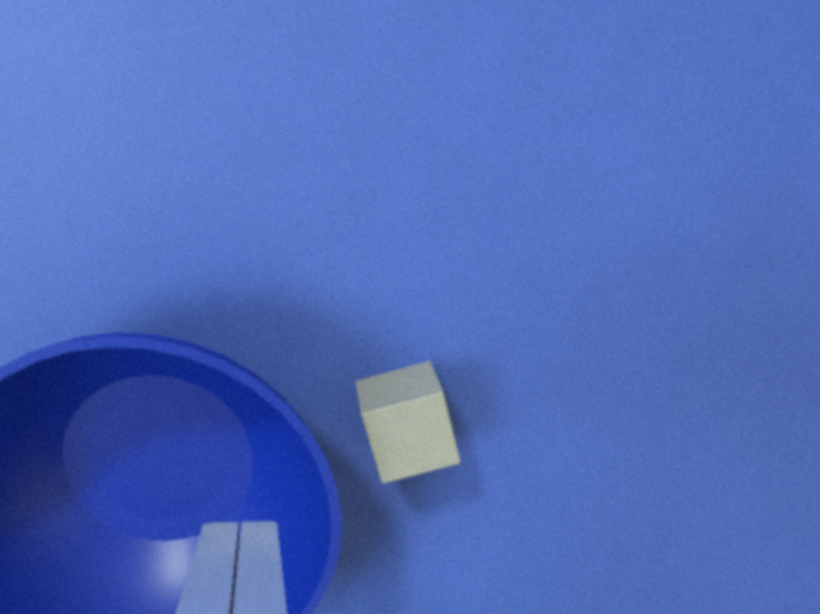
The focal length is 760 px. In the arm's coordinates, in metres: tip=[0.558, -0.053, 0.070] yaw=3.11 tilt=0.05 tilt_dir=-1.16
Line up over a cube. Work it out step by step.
Cube: pixel (408, 422)
Where the gripper would land: (258, 391)
Offset right in the image ≈ 0.045 m
Offset up in the image ≈ -0.020 m
Image right, in the arm's axes = (cos(yaw), sin(yaw)) = (cos(3.11), sin(3.11)) = (-1.000, 0.032)
Image up, in the arm's axes = (-sin(yaw), cos(yaw)) = (-0.032, -1.000)
Move = offset right · image right + offset up · image up = 0.045 · (-1.000, 0.032) + (-0.020) · (-0.032, -1.000) = (-0.044, 0.021) m
Goal = tip + move = (0.558, -0.053) + (-0.044, 0.021) = (0.514, -0.032) m
Length of the move = √((-0.044)² + 0.021²) = 0.049 m
Lined up before the move (within 0.02 m)? 0.049 ≥ 0.02, so no
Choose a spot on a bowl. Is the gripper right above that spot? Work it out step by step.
Bowl: pixel (117, 496)
Where the gripper would land: (258, 391)
Offset right in the image ≈ -0.053 m
Offset up in the image ≈ -0.058 m
Image right, in the arm's axes = (cos(yaw), sin(yaw)) = (cos(3.11), sin(3.11)) = (-1.000, 0.032)
Image up, in the arm's axes = (-sin(yaw), cos(yaw)) = (-0.032, -1.000)
Move = offset right · image right + offset up · image up = -0.053 · (-1.000, 0.032) + (-0.058) · (-0.032, -1.000) = (0.055, 0.056) m
Goal = tip + move = (0.558, -0.053) + (0.055, 0.056) = (0.613, 0.003) m
Length of the move = √(0.055² + 0.056²) = 0.078 m
Lined up (within 0.02 m)? 0.078 ≥ 0.02, so no
